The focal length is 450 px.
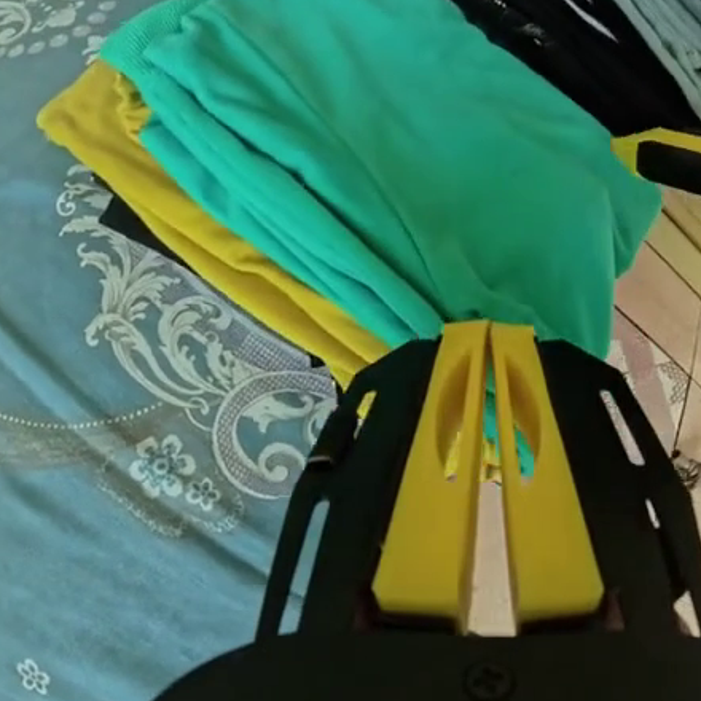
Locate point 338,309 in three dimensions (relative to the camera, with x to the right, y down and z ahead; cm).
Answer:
(-0.6, -1.9, 21.6)

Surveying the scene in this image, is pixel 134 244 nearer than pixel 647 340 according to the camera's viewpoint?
Yes

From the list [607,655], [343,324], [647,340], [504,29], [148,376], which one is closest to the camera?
[607,655]

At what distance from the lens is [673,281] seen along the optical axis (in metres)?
1.289

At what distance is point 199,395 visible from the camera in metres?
0.276

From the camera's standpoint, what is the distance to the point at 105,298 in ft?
0.925

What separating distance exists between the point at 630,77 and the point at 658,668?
476mm

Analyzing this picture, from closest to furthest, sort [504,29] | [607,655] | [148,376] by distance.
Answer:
[607,655] < [148,376] < [504,29]

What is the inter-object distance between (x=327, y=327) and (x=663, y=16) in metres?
0.408

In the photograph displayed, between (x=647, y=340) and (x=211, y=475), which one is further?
(x=647, y=340)

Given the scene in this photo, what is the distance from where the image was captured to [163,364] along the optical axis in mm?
277

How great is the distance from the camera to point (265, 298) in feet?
0.754

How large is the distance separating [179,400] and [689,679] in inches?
10.97

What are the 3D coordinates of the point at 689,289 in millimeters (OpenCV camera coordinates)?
(1225, -232, 1303)

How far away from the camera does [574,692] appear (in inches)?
1.60

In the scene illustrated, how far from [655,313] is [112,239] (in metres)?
1.464

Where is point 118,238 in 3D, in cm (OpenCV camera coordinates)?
(-16.6, -7.4, 29.5)

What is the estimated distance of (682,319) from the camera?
1.243 meters

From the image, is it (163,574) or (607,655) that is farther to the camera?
(163,574)

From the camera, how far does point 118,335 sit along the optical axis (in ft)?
0.907

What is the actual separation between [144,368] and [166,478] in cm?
6.7

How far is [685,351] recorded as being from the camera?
3.922ft

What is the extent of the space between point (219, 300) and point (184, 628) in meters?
0.201
